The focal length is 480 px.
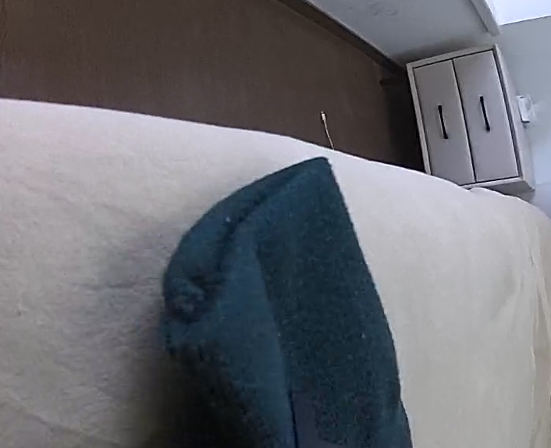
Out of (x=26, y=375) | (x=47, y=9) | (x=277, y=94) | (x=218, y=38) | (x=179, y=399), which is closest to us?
(x=26, y=375)

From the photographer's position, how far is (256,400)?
9.1 centimetres

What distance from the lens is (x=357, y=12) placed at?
1285 millimetres

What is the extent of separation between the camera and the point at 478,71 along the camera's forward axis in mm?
1437

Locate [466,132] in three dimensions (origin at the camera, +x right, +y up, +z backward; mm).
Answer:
(619, 310, -1463)

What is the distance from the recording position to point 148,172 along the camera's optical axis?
0.118 metres

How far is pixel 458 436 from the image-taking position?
0.248 m

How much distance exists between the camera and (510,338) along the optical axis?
1.310 feet

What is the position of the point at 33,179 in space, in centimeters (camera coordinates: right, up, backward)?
(-5.1, 1.0, -9.2)

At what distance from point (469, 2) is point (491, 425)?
1252 mm

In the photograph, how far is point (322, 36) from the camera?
4.476 feet

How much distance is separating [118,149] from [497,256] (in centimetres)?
36.9

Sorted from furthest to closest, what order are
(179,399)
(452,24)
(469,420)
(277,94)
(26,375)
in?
1. (452,24)
2. (277,94)
3. (469,420)
4. (179,399)
5. (26,375)

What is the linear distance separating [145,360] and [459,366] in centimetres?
22.0

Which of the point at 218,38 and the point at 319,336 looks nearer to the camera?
the point at 319,336

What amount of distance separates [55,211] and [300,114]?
1.151m

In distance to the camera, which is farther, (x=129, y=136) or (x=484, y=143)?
(x=484, y=143)

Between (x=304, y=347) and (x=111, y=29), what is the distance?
2.591ft

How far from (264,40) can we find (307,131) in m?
0.258

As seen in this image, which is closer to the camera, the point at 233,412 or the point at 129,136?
the point at 233,412

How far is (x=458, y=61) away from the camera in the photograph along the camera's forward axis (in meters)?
1.474

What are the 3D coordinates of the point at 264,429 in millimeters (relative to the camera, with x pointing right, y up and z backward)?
(-2, -41, -89)

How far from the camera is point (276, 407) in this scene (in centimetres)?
9.3
